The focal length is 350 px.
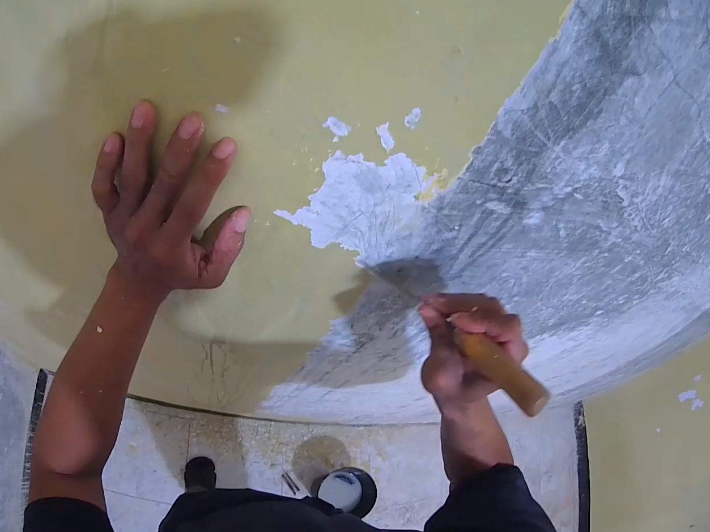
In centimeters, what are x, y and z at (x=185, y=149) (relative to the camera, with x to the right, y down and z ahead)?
(-9.4, -6.5, 16.9)

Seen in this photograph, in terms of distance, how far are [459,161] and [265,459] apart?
139.8 cm

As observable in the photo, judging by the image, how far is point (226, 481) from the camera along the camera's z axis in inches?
43.90

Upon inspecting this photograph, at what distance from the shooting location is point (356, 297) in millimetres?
353

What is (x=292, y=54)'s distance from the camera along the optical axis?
0.140 m

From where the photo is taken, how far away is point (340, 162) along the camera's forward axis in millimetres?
203

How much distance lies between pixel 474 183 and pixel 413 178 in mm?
44

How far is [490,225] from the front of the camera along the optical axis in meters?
0.262

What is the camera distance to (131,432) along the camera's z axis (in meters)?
1.050

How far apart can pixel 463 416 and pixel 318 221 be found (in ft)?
0.710

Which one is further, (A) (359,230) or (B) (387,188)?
(A) (359,230)

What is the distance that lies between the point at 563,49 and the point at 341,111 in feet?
0.432

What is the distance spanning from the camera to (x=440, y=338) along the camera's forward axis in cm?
25.0

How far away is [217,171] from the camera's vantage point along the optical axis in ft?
0.592

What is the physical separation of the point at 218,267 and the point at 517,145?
0.222m

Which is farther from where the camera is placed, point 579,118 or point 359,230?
point 359,230

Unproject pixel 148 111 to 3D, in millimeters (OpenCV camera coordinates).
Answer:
(-110, -84, 150)

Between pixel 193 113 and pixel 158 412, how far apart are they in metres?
1.380

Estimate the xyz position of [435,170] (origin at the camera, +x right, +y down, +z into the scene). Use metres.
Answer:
(0.052, -0.059, 0.210)

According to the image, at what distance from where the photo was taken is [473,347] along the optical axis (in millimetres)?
220

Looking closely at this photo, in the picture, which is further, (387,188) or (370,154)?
(387,188)
